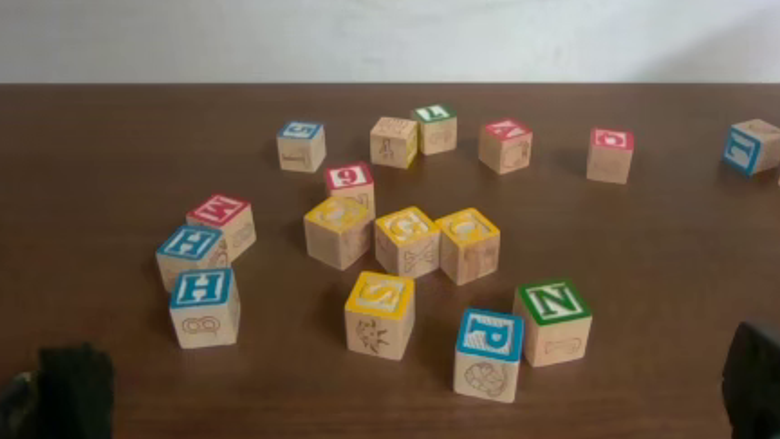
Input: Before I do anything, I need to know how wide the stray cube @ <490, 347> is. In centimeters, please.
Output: around 2.8 cm
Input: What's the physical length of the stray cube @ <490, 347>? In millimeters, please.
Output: around 41 mm
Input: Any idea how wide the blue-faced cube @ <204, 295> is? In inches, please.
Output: around 1.3 in
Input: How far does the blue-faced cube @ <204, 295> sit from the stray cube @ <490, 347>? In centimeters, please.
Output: around 14.9 cm
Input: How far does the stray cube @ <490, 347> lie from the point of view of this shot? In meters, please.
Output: around 0.277 m
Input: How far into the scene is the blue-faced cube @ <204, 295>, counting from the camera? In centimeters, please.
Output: around 30.7 cm
